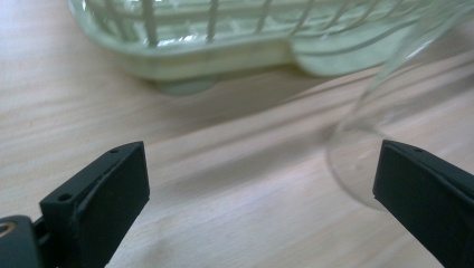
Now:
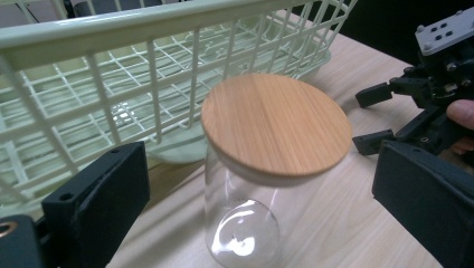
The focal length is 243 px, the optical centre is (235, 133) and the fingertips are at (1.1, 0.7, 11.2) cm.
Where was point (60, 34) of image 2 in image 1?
out of view
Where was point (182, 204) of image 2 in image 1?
[299, 117]
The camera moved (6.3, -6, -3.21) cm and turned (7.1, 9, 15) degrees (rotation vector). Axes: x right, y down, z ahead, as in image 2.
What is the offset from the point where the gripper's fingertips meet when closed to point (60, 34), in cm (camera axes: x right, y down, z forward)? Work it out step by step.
Match in image 1: out of view, so can't triangulate
Estimated depth ≈ 9.3 cm
Right of the camera ≈ -6.8 cm
Down from the camera ≈ -3.9 cm
Offset = (right, down, depth) - fingertips = (-6.8, -3.9, 9.3) - (1.1, 0.7, 11.2) = (-7.9, -4.6, -1.9) cm
Would the fingertips close on that exact spot? no
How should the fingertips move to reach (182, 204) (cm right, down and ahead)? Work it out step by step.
Match in image 1: (299, 117)
Lens distortion: small
Corrected for the turn = (299, 117) rotated by (-7.1, -9, -15) degrees = (257, 136)
Parallax in x = 257 - 182 = 75 px
Pixels from centre = 257 - 235 = 22 px
Depth = (focal length × move right - pixels from centre × move ahead) / parallax = (243 × 6.3 - 22 × (-3.21)) / 75 = (1530.9 - (-70.62)) / 75 = 1601.52 / 75 = 21.4 cm
Right of the camera = (x - centre x) × depth / focal length = (182 - 235) × 21.4 / 243 = -4.7 cm
Down from the camera = (y - centre y) × depth / focal length = (204 - 133) × 21.4 / 243 = 6.3 cm
Offset = (right, down, depth) - fingertips = (-4.7, 6.3, 21.4) - (1.1, 0.7, 11.2) = (-5.8, 5.6, 10.2) cm
Would the fingertips close on that exact spot? no
